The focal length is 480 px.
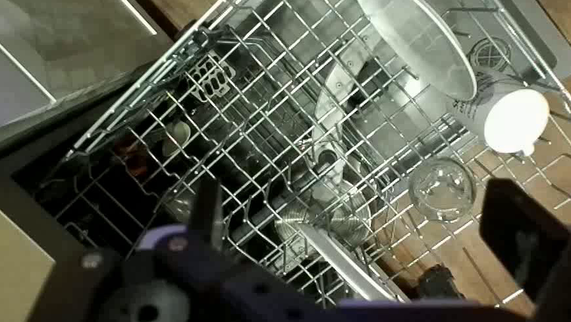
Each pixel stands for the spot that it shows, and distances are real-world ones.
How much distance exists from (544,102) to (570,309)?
547 millimetres

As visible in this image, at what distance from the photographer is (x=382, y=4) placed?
22.66 inches

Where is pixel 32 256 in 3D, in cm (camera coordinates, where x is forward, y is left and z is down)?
(41.5, 22.1, 8.3)

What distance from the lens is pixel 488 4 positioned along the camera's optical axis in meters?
0.53

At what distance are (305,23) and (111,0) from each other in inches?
22.93

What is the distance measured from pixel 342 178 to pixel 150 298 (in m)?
0.65

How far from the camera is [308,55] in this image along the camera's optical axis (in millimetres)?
684

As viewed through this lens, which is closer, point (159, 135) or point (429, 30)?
point (429, 30)

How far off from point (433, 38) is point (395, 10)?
0.06m

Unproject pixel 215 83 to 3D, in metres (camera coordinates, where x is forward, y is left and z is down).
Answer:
(0.708, 0.105, -0.114)

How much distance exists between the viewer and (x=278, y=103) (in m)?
0.69

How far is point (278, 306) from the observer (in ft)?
0.29

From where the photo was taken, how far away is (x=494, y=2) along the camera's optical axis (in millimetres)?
506

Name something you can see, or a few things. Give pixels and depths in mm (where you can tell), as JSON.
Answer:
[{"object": "clear glass", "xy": [441, 189]}, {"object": "white cup", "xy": [516, 121], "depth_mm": 573}]

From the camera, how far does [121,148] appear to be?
2.379 feet

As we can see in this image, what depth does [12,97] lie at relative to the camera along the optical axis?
1.895ft

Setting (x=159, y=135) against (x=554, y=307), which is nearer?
(x=554, y=307)

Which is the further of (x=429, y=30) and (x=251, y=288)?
(x=429, y=30)
